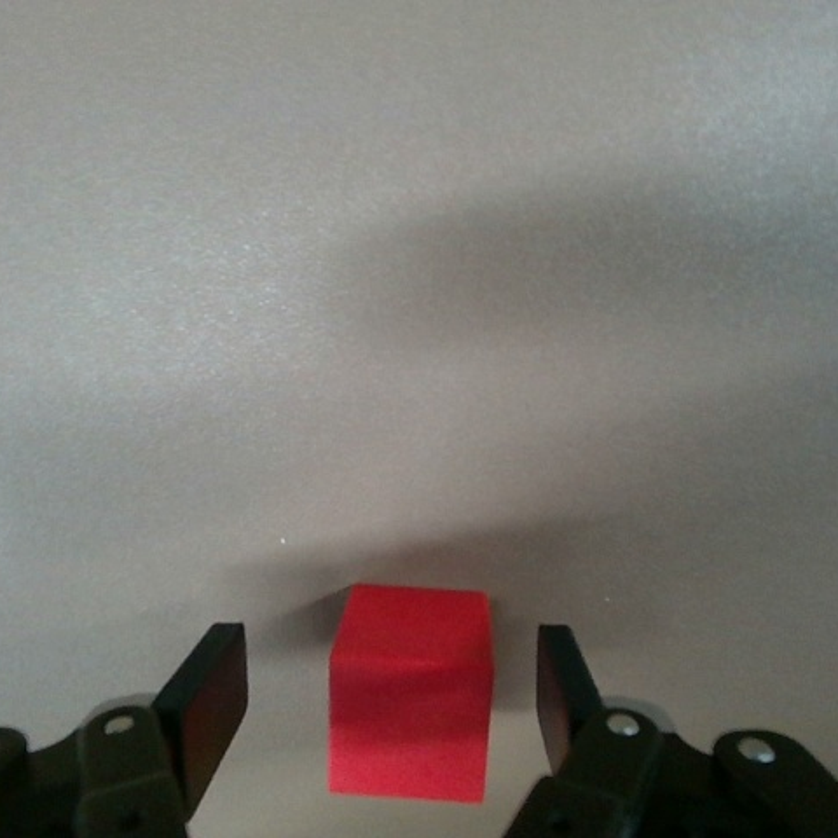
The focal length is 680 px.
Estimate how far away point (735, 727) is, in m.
0.171
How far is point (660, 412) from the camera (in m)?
0.156
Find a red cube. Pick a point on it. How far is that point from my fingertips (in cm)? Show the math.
Where the fingertips would meet: at (390, 682), depth: about 16.4 cm
Red cube: at (414, 646), depth: about 14.5 cm
Forward = object depth - fingertip depth = 14.5 - 16.4 = -1.9 cm
Right of the fingertips: about 0.6 cm
Down from the fingertips: about -1.5 cm
Total distance = sqrt(forward^2 + right^2 + down^2) = sqrt((-1.9)^2 + 0.6^2 + (-1.5)^2) = 2.5 cm
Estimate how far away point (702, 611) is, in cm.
16.5
